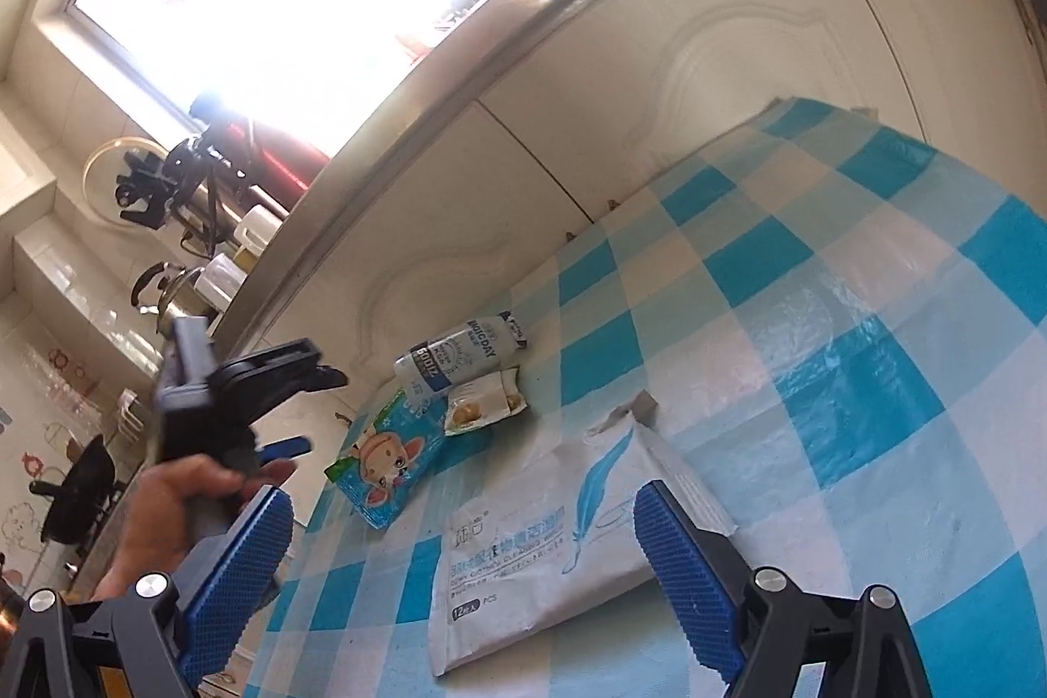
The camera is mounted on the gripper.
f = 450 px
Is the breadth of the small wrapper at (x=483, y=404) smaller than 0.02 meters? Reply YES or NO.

NO.

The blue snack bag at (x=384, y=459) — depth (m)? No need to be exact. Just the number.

0.33

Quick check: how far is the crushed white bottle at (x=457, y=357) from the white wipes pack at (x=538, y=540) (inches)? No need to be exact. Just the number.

6

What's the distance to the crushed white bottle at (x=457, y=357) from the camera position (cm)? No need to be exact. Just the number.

31

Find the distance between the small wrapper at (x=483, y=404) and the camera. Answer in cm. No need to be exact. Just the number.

28

